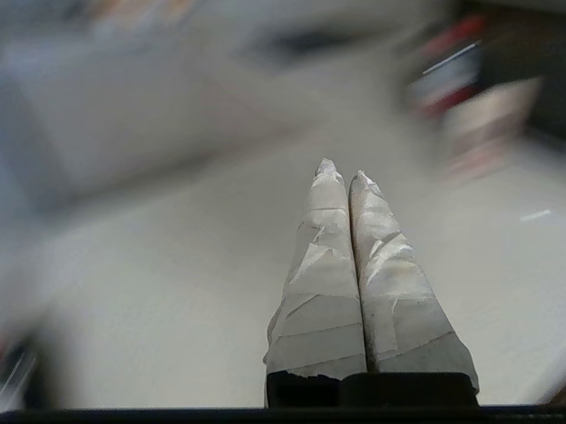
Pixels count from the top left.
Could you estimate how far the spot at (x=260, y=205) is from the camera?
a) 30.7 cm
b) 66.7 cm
b)
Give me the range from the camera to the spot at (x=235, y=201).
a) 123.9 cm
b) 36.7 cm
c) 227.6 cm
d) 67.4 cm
d)
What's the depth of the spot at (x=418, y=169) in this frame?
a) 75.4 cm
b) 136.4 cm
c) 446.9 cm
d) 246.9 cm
a)
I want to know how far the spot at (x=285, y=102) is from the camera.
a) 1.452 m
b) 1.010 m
b)
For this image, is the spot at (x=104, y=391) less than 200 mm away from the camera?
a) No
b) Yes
a)
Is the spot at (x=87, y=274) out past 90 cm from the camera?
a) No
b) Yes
a)
